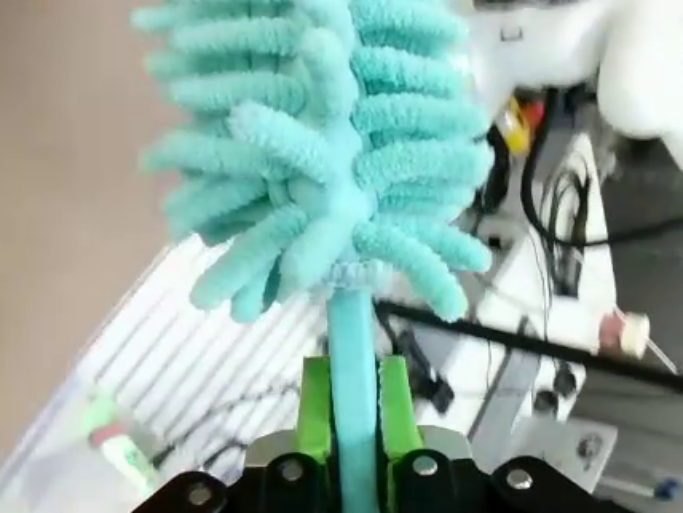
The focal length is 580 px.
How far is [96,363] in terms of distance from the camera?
1.856 ft

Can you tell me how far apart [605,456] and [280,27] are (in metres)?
1.04

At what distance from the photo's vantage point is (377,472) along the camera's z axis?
12.1cm

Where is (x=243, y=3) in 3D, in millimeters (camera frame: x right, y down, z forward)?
(-18, -46, 98)

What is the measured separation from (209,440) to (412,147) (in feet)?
2.15

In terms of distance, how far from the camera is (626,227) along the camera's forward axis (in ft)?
10.58

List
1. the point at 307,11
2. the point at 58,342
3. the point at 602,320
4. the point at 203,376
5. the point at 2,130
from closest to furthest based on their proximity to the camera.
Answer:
the point at 307,11 → the point at 2,130 → the point at 58,342 → the point at 203,376 → the point at 602,320

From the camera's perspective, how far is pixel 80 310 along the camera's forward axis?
0.41 meters

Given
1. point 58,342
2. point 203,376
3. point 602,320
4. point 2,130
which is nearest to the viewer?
point 2,130

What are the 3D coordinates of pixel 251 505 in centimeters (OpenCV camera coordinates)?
(-1.8, 4.8, 10.3)

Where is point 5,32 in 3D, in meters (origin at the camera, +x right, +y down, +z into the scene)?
(-0.229, -0.151, 0.327)

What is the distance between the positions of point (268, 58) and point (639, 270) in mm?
3364

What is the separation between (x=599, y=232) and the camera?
127.9 centimetres

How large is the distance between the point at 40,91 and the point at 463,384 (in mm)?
774

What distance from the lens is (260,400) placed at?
29.04 inches

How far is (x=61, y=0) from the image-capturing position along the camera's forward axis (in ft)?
1.15

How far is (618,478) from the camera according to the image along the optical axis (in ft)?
7.63

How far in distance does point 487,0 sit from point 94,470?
95.19 inches

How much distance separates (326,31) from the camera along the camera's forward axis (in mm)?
92

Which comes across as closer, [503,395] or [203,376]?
[203,376]

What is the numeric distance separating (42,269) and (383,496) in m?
0.35

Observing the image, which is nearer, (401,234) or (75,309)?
(401,234)

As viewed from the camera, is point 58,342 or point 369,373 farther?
point 58,342
